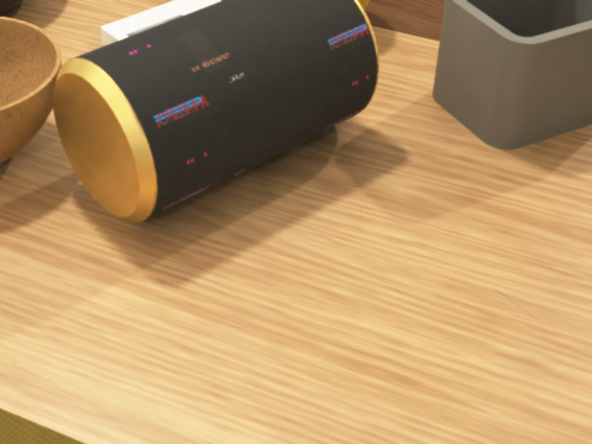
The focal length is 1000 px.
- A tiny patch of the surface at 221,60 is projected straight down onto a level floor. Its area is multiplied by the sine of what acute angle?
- 57°
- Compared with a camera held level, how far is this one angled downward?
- 39°
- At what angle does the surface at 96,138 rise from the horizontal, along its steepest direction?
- 90°
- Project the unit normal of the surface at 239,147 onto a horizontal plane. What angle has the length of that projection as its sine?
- 85°
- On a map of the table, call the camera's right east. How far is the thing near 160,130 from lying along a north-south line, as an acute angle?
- 47°
